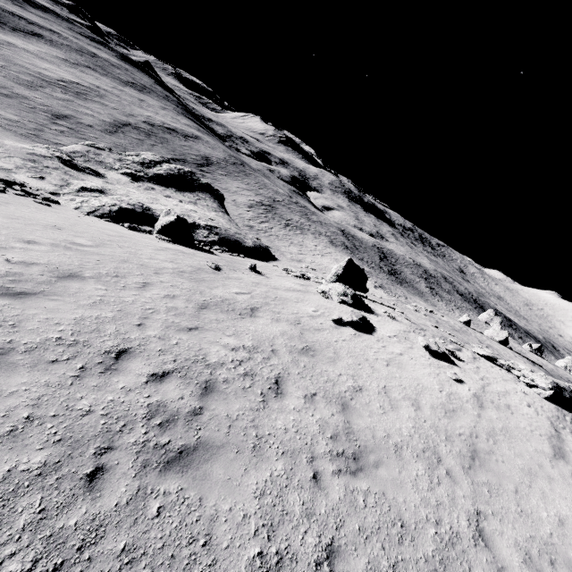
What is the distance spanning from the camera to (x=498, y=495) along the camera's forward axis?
7645 millimetres

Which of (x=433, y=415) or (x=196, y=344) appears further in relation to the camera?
(x=433, y=415)

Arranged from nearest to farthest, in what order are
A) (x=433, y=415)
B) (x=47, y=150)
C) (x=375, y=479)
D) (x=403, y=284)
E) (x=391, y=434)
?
(x=375, y=479) < (x=391, y=434) < (x=433, y=415) < (x=47, y=150) < (x=403, y=284)

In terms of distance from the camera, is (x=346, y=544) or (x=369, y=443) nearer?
(x=346, y=544)

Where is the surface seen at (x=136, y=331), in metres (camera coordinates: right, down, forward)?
(-4.01, 1.21, 7.66)

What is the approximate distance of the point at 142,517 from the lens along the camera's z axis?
4.23 meters

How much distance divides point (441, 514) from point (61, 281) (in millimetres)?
11705

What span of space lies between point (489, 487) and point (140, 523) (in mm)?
8676

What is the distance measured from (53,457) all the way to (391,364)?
10872 millimetres

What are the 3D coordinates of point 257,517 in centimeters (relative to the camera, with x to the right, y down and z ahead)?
(-48, 399, 493)

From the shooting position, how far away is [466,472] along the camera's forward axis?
26.0ft

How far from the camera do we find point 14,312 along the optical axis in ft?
21.2

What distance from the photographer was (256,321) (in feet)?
36.5

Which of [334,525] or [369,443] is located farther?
[369,443]

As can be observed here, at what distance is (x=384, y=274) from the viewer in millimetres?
71938

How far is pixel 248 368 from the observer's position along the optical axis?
8.24m

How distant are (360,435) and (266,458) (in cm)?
301

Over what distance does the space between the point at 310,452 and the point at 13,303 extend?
25.5ft

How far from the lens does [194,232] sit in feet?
81.8

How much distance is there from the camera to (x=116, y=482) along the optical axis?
14.6 ft

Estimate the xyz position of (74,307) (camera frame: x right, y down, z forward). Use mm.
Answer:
(-5517, 572, 7465)

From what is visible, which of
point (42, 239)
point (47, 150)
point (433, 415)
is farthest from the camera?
point (47, 150)

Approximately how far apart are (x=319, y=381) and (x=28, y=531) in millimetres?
7006
